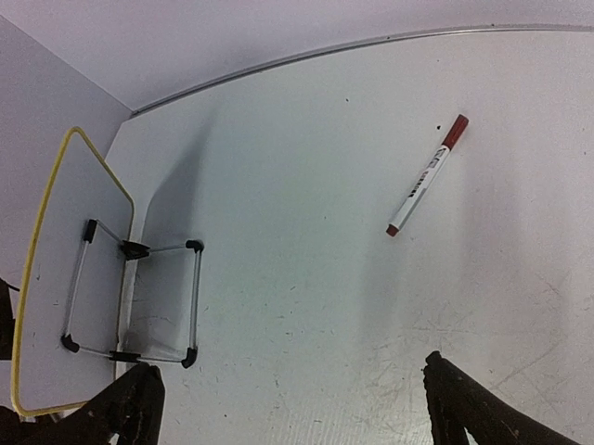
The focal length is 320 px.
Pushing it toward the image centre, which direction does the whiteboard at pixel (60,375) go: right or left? Right
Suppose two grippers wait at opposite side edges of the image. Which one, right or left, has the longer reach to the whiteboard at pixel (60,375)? Right
